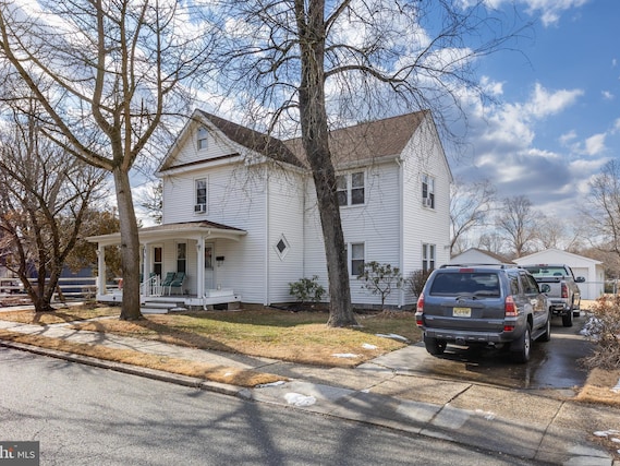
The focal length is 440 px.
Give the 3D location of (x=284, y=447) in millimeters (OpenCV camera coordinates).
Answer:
(-252, 2160, 4412)

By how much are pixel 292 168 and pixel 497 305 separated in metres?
12.6

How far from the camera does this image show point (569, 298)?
43.3 ft

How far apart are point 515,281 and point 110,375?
7543 millimetres

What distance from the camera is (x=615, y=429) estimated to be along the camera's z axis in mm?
4807

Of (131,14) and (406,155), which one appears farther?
(406,155)

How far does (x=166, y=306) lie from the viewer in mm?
17145

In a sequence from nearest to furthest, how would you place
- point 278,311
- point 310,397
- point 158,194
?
point 310,397
point 278,311
point 158,194

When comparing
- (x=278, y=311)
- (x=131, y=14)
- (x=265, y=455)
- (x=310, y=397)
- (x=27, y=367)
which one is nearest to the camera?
(x=265, y=455)

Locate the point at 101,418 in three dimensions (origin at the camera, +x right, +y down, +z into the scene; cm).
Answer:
(-248, 221, 523)

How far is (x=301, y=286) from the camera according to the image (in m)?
18.6

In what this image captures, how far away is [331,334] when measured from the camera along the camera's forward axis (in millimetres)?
10825

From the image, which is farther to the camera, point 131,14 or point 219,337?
point 131,14

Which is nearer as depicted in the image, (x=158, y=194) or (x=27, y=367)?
(x=27, y=367)

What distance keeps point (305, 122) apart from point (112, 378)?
7003 millimetres

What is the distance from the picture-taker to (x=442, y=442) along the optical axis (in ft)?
15.1

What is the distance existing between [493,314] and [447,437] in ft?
11.3

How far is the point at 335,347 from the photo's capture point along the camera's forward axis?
30.6ft

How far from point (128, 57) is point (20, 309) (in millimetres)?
11895

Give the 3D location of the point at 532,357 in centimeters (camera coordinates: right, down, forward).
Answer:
(453, 253, 889)

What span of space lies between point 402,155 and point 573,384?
11960mm

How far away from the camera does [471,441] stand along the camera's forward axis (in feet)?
15.0

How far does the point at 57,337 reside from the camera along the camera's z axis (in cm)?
1084
